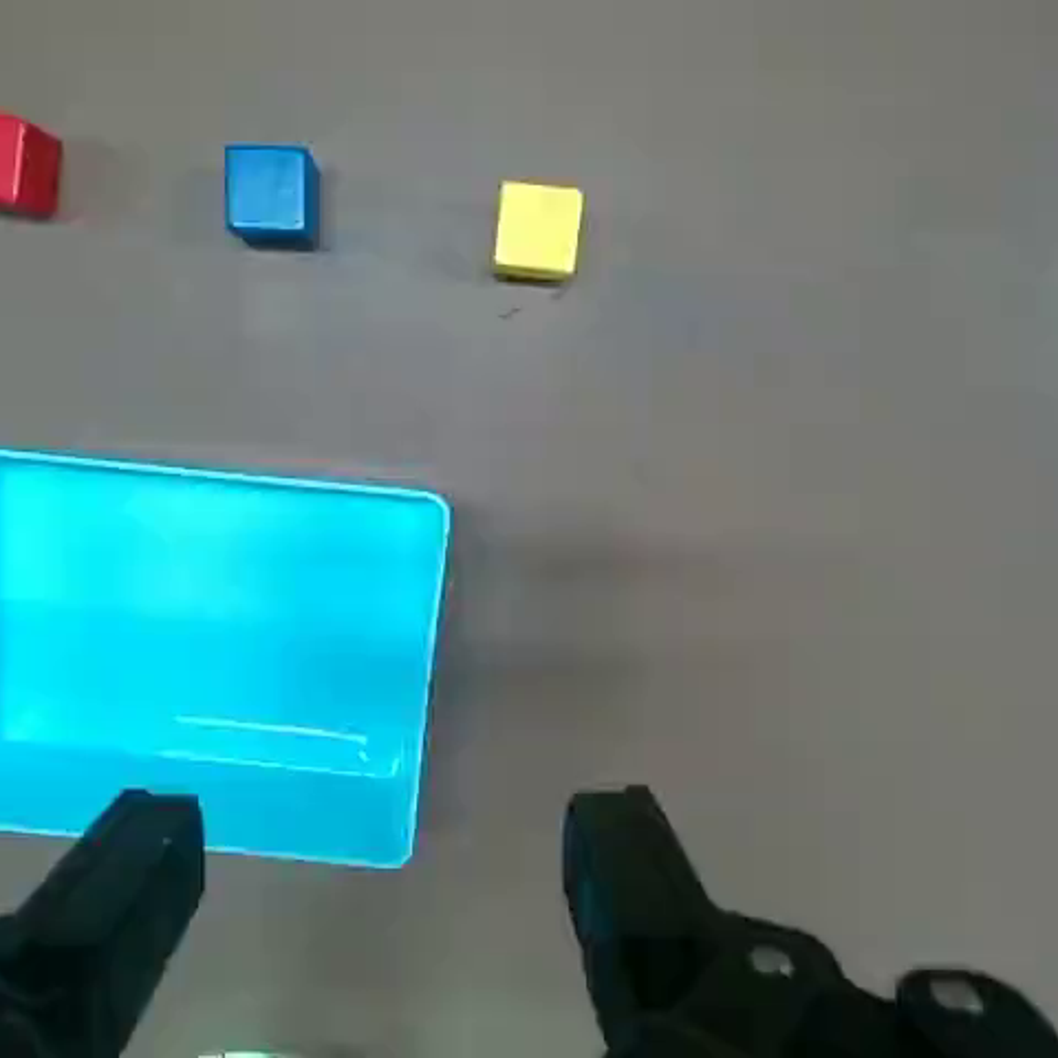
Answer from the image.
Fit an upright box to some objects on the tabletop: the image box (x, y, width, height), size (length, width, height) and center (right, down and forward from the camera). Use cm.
blue cube: [225, 145, 95, 104]; [5.3, 5.1, 4.9]; [-15.6, -20.6, 52.2] cm

